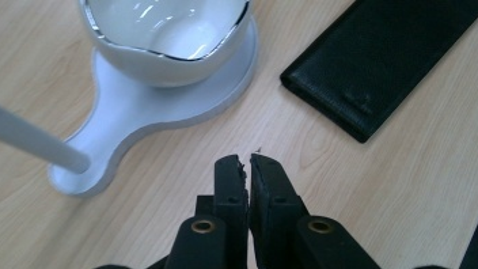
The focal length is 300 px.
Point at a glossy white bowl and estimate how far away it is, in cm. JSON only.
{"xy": [167, 40], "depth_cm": 28.9}
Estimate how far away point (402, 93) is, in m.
0.245
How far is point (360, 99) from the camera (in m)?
0.245
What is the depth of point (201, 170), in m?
0.262
